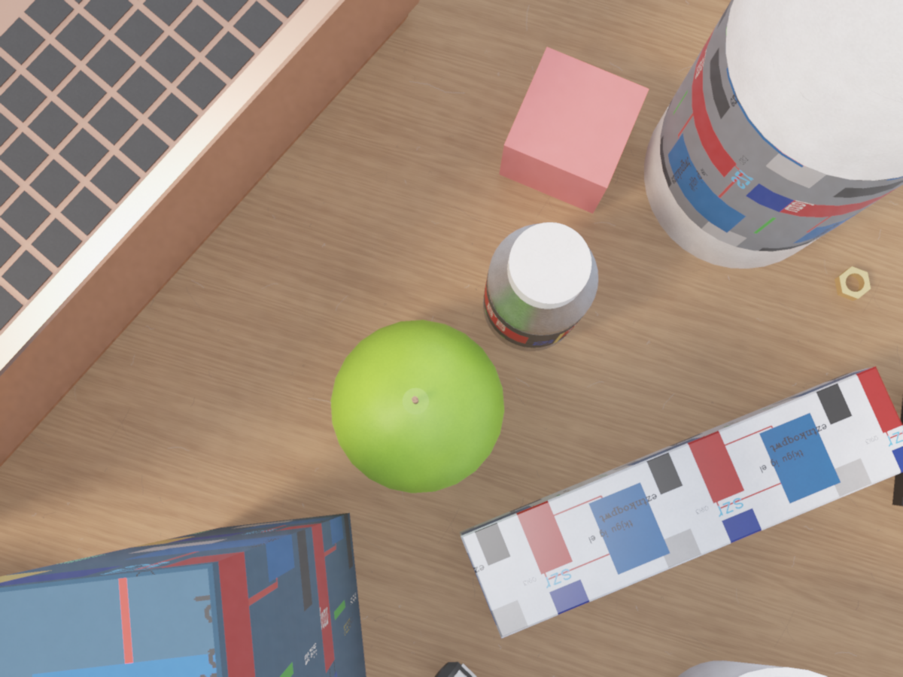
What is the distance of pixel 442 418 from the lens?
443 mm

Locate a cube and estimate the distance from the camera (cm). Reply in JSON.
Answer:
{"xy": [571, 130], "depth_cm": 47.6}

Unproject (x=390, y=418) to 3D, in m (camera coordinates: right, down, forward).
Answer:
(-0.024, 0.031, 0.443)

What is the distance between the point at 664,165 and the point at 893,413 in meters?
0.14

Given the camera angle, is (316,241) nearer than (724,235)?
No

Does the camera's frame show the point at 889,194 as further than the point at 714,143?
Yes

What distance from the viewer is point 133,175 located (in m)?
0.51

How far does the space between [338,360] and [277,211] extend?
0.07m

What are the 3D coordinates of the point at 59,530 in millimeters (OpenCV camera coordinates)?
(-172, 85, 501)

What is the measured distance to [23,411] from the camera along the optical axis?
420 mm

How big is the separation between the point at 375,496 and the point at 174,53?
0.22m

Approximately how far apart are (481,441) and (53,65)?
0.26 metres

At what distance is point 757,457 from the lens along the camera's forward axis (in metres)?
0.47

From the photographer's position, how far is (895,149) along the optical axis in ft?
1.08

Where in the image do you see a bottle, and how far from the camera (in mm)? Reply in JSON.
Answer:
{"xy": [539, 286], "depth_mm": 414}

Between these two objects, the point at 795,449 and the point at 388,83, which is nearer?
the point at 795,449

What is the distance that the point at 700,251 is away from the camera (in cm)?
50.6

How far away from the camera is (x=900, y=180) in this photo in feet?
1.21

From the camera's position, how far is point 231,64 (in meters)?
0.51
